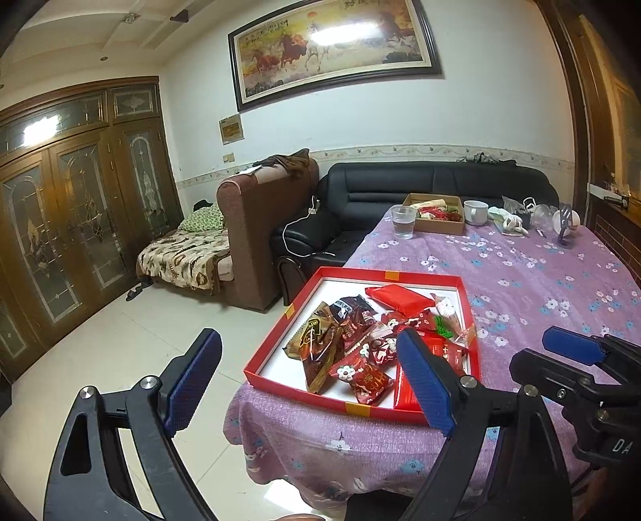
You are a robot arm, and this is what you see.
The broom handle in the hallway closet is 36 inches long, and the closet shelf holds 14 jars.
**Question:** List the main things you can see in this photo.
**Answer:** Table, snack tray, glass, mug, sofa, armchair, doors, framed picture

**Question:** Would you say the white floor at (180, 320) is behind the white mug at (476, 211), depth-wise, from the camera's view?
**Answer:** yep

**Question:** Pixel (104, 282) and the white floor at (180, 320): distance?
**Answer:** 1.4 m

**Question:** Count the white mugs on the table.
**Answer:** One white mug

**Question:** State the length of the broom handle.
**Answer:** The broom handle is 36 inches long.

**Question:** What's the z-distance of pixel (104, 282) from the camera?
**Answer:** 2.1 m

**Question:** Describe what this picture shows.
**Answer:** A living room has a table with a purple floral cloth holding a tray of wrapped snacks, with a black sofa, a brown armchair and wooden doors behind it.

